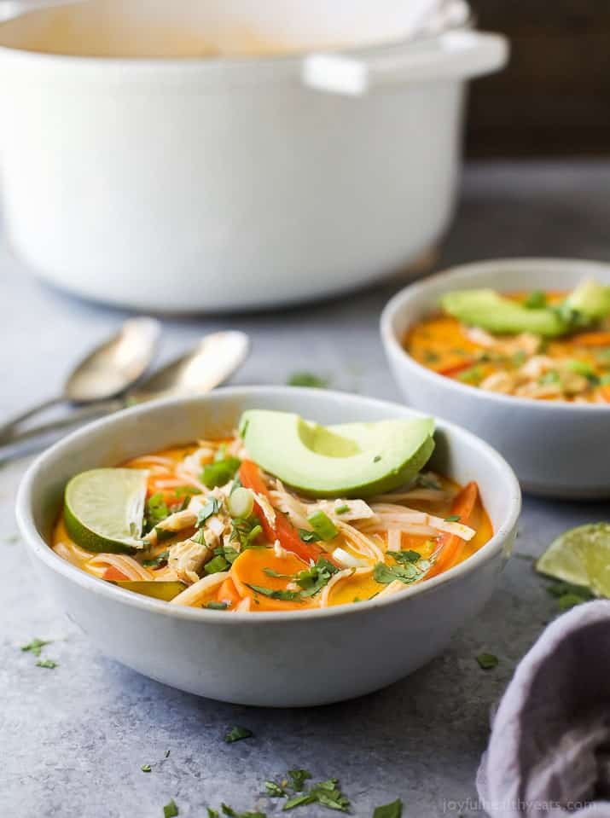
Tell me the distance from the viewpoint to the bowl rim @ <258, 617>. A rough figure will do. 21 in
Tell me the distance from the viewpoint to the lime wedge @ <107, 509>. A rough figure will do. 25 in
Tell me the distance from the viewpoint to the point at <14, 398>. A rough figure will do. 33 in
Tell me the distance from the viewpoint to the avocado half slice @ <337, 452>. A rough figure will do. 26 in
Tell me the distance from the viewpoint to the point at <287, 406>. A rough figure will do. 27 in
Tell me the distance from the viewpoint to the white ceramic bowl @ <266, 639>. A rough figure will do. 21 in
